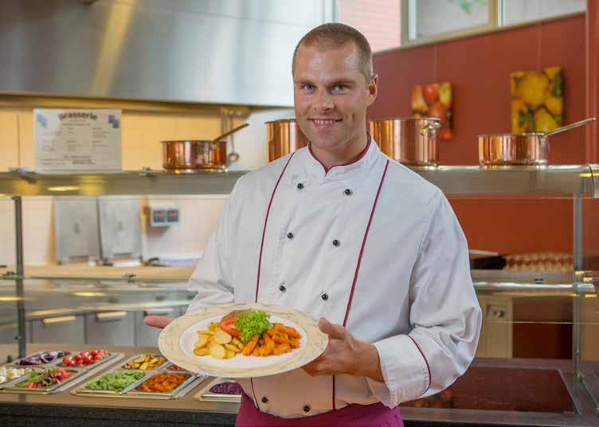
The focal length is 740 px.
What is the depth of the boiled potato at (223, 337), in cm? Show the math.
Endpoints: (213, 336), (231, 336)
Real size ≈ 3.9 cm
Size in the image = 231 − 213 = 18 px
Depth = focal length × real size / size in the image = 740 × 3.9 / 18 = 160.3 cm
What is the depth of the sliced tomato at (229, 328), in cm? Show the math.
Endpoints: (219, 327), (237, 327)
Real size ≈ 3.8 cm
Size in the image = 237 − 219 = 18 px
Depth = focal length × real size / size in the image = 740 × 3.8 / 18 = 156.2 cm
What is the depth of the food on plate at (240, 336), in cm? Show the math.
Endpoints: (194, 343), (300, 336)
Real size ≈ 21.8 cm
Size in the image = √((300 − 194)² + (343 − 336)²) = 106 px
Depth = focal length × real size / size in the image = 740 × 21.8 / 106 = 152.2 cm
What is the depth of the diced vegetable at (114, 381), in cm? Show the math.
Endpoints: (84, 387), (145, 373)
Real size ≈ 21.7 cm
Size in the image = √((145 − 84)² + (387 − 373)²) = 63 px
Depth = focal length × real size / size in the image = 740 × 21.7 / 63 = 254.9 cm
